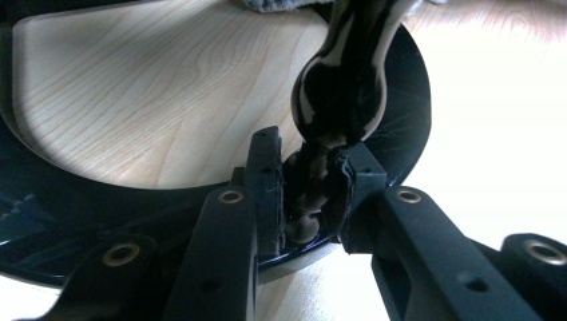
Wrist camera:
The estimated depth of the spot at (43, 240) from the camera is 9.6 centimeters.
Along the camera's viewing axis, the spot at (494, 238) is 12.2 centimeters out.
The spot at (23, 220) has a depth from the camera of 9.9 centimeters.
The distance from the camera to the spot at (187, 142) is 14.1 centimeters.
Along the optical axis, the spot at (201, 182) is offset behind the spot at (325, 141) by 5.1 centimeters.
